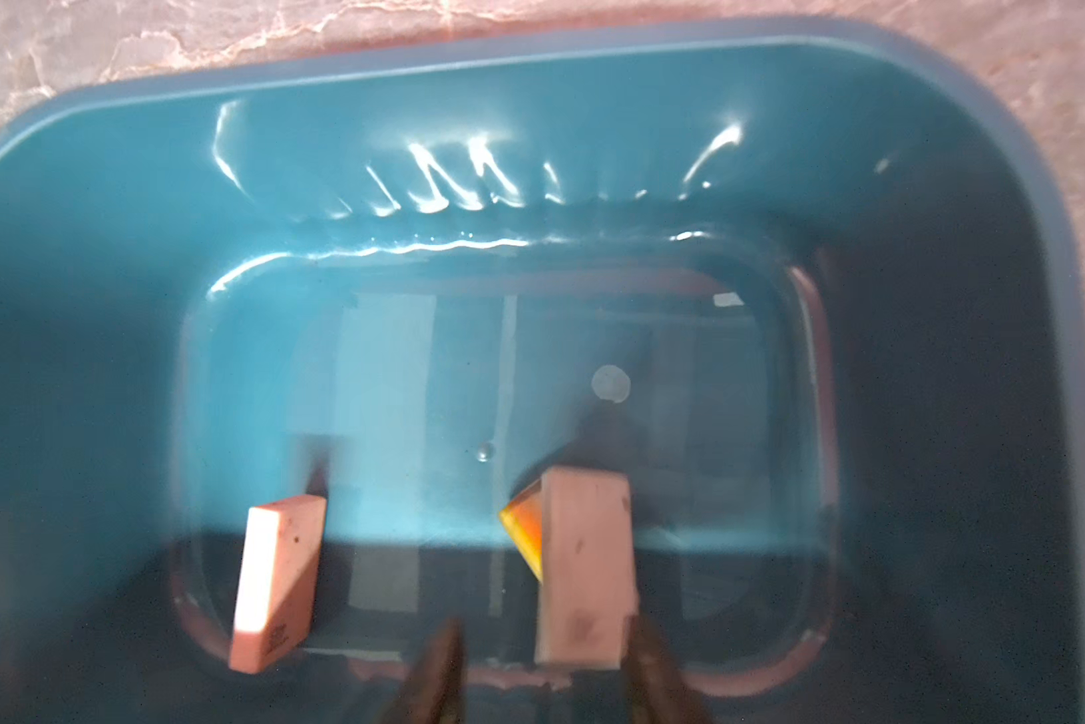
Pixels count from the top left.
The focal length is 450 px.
To swap the pink eraser at [283, 525] and the pale eraser at [594, 628], which way should someone at the camera slide the pale eraser at [594, 628], right or left?
A) right
B) left
B) left
From the viewpoint of someone facing the lens, which side is the pale eraser at [594, 628] on when compared to the pink eraser at [283, 525], left or right?
A) left
B) right
A) left
